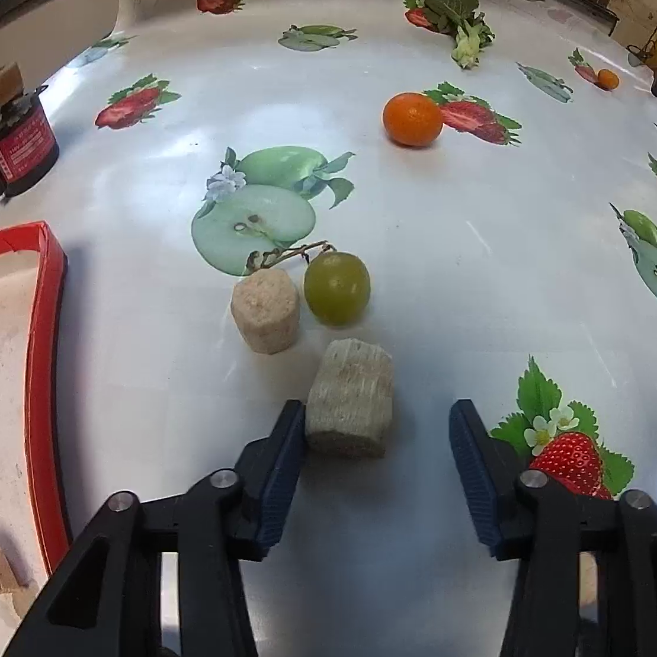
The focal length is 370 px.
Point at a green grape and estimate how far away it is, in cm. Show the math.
Pixel: (337, 288)
Edge pixels: (337, 252), (337, 326)
Span in the image = 326 - 252 = 74 px
Physical span ≈ 2.8 cm
Depth = focal length · physical span / span in the image = 370 · 2.8 / 74 = 14.0 cm
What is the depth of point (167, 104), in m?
0.206
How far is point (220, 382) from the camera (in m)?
0.128
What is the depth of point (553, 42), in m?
0.394
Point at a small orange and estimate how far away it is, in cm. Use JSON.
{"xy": [608, 79], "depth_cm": 38.1}
